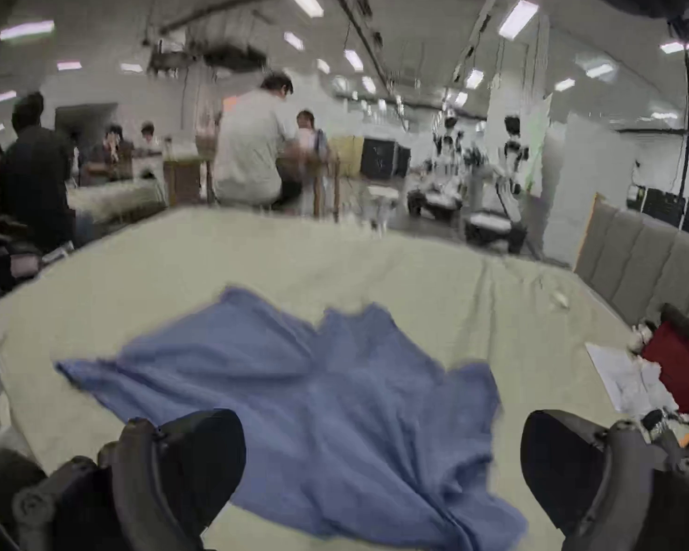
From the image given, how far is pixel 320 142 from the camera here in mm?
2174

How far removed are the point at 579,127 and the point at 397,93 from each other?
6.136m

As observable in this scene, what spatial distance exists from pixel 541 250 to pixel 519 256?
0.926 feet

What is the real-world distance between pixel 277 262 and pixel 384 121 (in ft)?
25.760

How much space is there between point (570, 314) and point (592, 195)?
2.726 metres

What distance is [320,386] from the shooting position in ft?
1.134

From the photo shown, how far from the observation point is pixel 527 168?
2.580m

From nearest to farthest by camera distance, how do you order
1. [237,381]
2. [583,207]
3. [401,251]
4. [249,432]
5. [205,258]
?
[249,432], [237,381], [205,258], [401,251], [583,207]

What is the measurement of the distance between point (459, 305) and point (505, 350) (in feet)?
0.567

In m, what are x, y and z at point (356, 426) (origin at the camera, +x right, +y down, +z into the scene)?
(0.010, 0.183, 0.289)

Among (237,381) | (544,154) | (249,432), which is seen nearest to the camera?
(249,432)

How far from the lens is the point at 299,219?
1.183 m

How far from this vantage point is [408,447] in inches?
10.36

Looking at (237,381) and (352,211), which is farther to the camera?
(352,211)

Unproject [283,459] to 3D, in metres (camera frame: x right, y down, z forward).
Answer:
(-0.076, 0.204, 0.249)

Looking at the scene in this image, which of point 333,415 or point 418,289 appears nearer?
point 333,415

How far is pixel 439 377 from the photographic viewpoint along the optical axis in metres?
0.364

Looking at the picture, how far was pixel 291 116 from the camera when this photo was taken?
137.1 centimetres

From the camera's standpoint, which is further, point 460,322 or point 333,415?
point 460,322

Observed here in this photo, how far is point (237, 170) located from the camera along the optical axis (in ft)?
4.498

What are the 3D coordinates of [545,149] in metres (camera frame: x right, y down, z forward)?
(2.573, -1.723, 2.550)

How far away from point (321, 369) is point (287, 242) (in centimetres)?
60.3

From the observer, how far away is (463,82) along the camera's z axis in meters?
5.606
